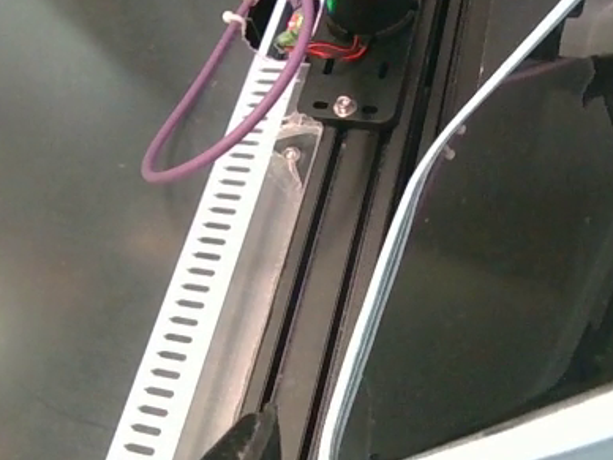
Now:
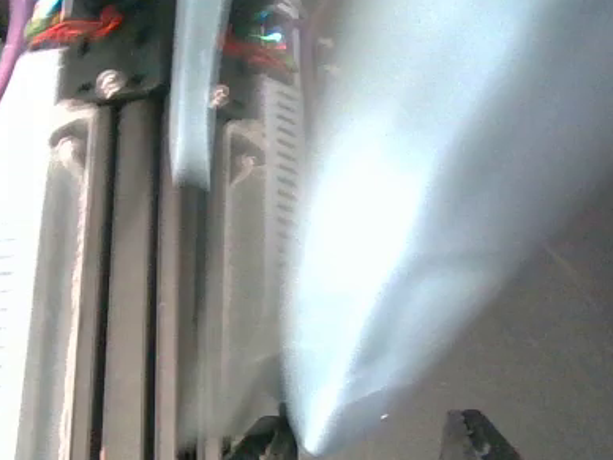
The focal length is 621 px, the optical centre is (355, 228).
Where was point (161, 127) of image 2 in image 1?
[379, 160]
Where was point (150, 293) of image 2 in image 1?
[337, 314]
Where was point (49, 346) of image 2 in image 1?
[235, 335]
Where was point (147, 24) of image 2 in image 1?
[388, 61]
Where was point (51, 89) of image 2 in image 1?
[286, 99]
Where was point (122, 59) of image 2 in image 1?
[357, 88]
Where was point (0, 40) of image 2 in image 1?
[251, 43]
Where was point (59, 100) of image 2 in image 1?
[291, 111]
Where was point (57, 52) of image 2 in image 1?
[298, 66]
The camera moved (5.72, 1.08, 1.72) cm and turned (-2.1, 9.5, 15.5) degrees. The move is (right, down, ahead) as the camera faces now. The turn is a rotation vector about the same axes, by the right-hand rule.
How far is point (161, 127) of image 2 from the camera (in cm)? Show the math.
Match in image 1: (379, 160)
Lens distortion: small
Corrected for the turn = (379, 160) rotated by (2.1, -9.5, -15.5) degrees = (254, 146)
Parallax in x = 254 − 161 = 93 px
Pixels from centre = 254 − 355 = -101 px
Depth = (focal length × move right − pixels from centre × move ahead) / parallax = (621 × 5.72 − (-101) × 1.72) / 93 = (3552.12 − (-173.72)) / 93 = 3725.84 / 93 = 40.1 cm
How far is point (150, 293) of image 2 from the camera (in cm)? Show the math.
Match in image 1: (337, 314)
Lens distortion: small
Corrected for the turn = (337, 314) rotated by (2.1, -9.5, -15.5) degrees = (255, 308)
Parallax in x = 255 − 150 = 105 px
Pixels from centre = 255 − 355 = -100 px
Depth = (focal length × move right − pixels from centre × move ahead) / parallax = (621 × 5.72 − (-100) × 1.72) / 105 = (3552.12 − (-172)) / 105 = 3724.12 / 105 = 35.5 cm
